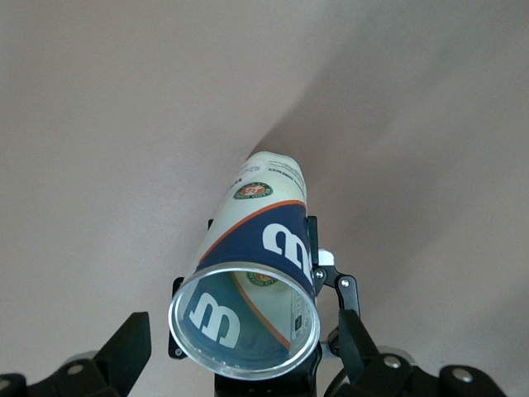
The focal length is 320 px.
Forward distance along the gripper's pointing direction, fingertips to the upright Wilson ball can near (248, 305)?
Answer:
5.0 cm
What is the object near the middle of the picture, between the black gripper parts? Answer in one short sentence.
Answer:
It is a cylindrical container with a printed label.
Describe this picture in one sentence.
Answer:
A see-through cylinder with a white, navy and orange label sits among black gripper parts against a plain pale surface.
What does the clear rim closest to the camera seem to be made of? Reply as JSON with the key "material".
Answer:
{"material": "plastic"}
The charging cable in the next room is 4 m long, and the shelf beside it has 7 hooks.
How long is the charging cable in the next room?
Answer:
4 m long
